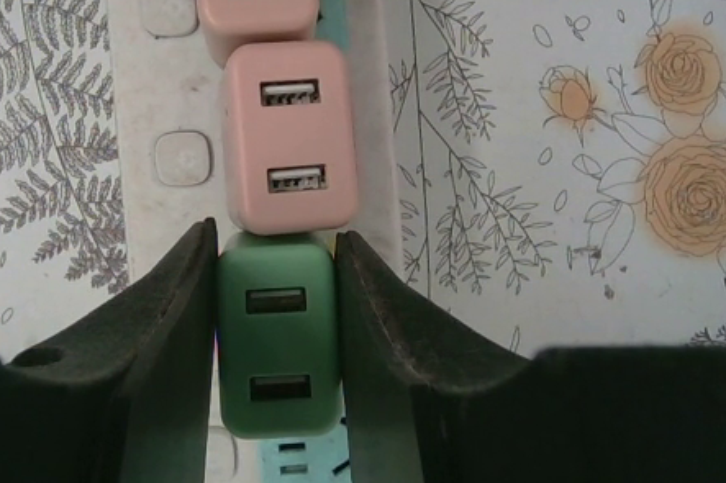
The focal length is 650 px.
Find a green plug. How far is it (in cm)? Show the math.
Position in the image: (279, 334)
Endpoints: (274, 238), (282, 436)
Span in pixels = sqrt((282 - 274)^2 + (436 - 238)^2) = 198 px
True span ≈ 4.1 cm
Distance from the camera = focal length * true span / span in pixels = 650 * 4.1 / 198 = 13.5 cm
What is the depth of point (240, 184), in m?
0.133
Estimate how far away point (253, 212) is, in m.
0.132
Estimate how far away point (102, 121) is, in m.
0.209
